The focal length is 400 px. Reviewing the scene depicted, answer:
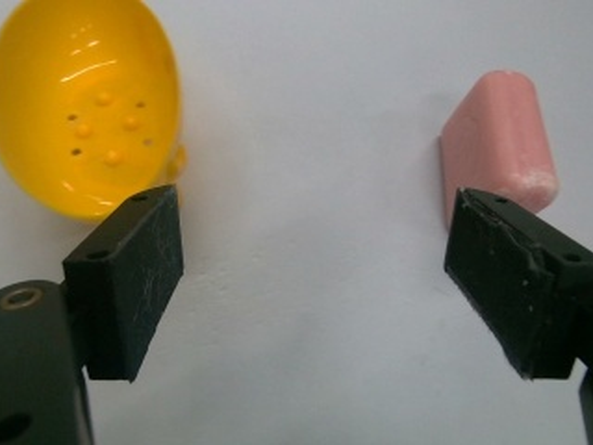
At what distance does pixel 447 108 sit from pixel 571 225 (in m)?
0.101

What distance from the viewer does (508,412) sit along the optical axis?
177 millimetres

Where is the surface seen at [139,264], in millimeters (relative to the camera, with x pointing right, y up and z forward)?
(-32, -9, 83)

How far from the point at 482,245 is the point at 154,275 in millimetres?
75

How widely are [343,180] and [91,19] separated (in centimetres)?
14.9

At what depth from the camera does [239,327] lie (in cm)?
17.6

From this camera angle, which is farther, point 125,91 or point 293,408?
point 125,91

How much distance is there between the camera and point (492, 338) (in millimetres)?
192

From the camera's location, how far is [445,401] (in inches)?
6.89

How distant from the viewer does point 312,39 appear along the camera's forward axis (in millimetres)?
274

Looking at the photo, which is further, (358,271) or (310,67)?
(310,67)

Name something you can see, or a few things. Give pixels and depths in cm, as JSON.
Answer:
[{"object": "pink rounded block", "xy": [497, 139], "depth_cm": 18.5}, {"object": "yellow plastic bowl", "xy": [84, 102], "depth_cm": 19.1}]

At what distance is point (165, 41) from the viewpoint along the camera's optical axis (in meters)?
0.181

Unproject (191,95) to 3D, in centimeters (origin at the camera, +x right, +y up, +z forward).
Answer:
(-6.1, 7.4, 23.4)

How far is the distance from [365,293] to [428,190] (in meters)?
0.076

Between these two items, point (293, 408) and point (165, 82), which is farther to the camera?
point (165, 82)

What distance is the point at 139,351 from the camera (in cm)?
8.2

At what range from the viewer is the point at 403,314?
0.190 m
